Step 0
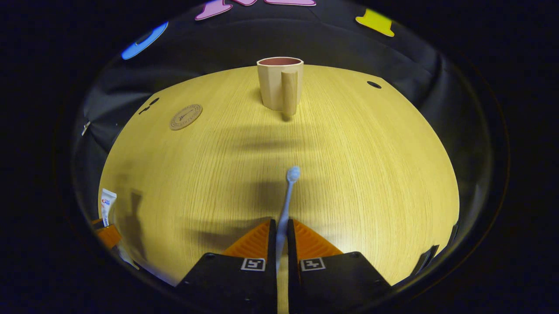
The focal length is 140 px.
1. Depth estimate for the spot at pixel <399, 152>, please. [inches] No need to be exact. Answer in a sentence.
The spot at pixel <399, 152> sits 8 inches from the camera.
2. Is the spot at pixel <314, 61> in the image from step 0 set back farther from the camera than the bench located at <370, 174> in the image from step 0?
Yep
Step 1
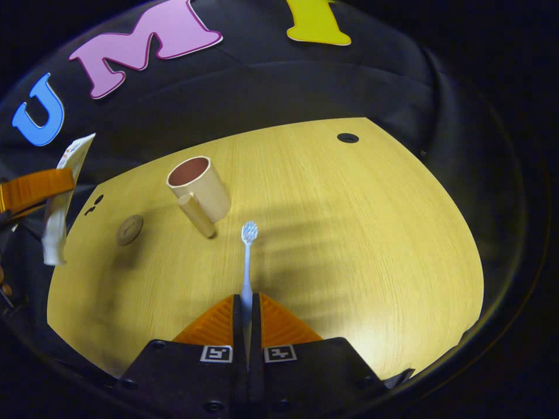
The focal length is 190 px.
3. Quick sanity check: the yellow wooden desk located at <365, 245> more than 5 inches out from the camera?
Yep
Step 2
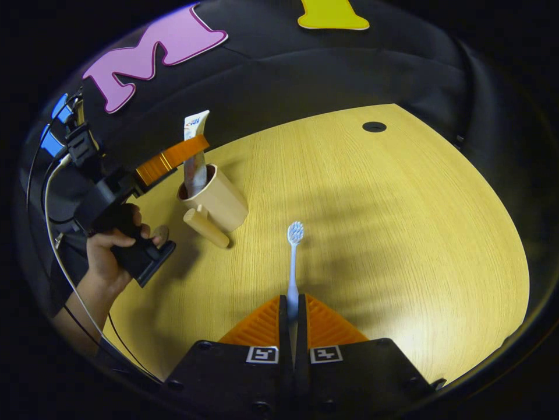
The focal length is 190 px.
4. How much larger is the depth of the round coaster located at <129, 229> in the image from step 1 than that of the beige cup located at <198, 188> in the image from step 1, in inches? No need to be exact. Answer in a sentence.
Behind the beige cup located at <198, 188> in the image from step 1, at a greater camera distance, sits the round coaster located at <129, 229> in the image from step 1, by 3 inches.
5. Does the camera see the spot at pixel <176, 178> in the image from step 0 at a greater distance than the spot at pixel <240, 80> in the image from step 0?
Nope
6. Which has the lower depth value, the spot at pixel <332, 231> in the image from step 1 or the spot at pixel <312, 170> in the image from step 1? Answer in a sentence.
Comparing the spot at pixel <332, 231> in the image from step 1 with the spot at pixel <312, 170> in the image from step 1, the nearer to the camera is the spot at pixel <332, 231> in the image from step 1.
